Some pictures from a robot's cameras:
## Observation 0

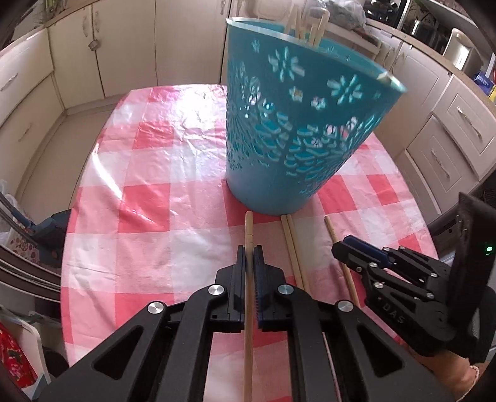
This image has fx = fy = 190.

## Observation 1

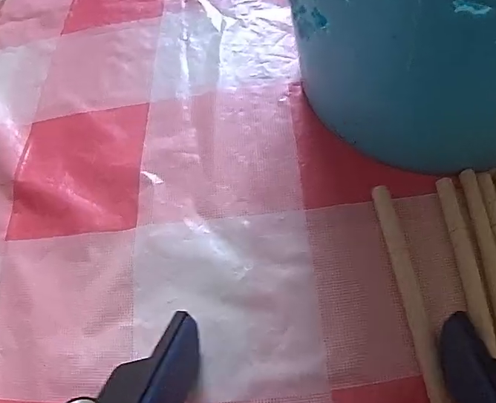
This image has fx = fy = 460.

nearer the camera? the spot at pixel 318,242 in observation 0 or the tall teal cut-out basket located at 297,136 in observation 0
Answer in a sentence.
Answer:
The tall teal cut-out basket located at 297,136 in observation 0 is closer to the camera.
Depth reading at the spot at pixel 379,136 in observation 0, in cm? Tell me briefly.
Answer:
Somewhere near 80cm.
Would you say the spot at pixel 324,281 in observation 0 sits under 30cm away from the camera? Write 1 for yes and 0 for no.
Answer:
1
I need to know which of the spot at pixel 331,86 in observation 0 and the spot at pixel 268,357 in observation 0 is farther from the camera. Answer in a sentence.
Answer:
The spot at pixel 268,357 in observation 0 is deeper.
